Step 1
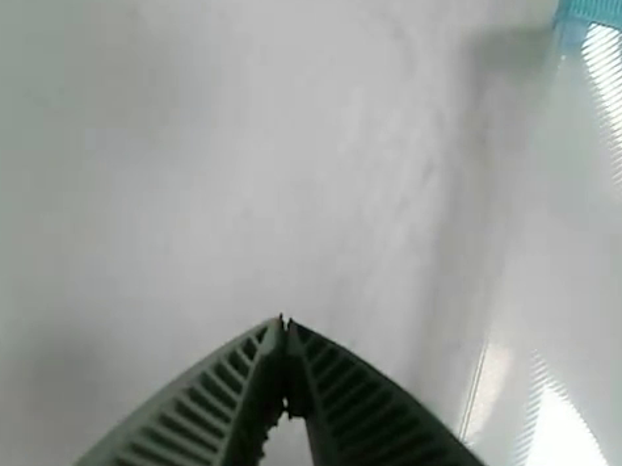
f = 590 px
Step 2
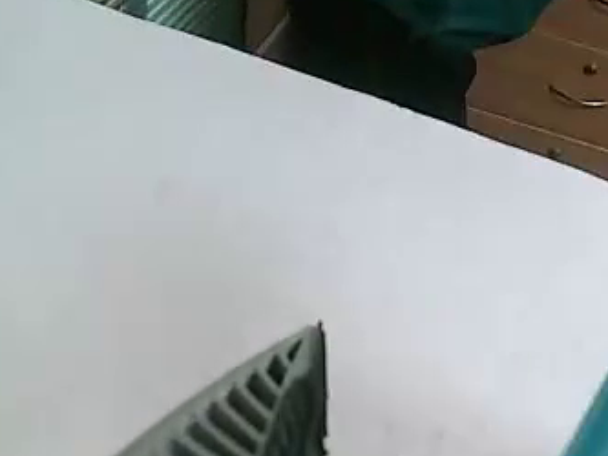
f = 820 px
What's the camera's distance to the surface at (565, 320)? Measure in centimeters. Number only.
50.3

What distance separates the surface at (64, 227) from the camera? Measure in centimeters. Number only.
50.6

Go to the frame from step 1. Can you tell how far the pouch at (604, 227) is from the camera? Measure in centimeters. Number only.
21.1

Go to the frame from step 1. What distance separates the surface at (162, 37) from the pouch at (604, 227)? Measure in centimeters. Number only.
17.6

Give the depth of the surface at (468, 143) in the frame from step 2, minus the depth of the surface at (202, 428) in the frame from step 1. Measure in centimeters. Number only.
51.1

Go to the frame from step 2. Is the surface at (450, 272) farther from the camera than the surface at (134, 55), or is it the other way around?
surface at (134, 55)

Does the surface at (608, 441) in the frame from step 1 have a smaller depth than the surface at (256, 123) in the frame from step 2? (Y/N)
Y

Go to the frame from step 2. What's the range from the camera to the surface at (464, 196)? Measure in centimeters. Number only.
57.0

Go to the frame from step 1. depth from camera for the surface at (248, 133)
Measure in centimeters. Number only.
22.1

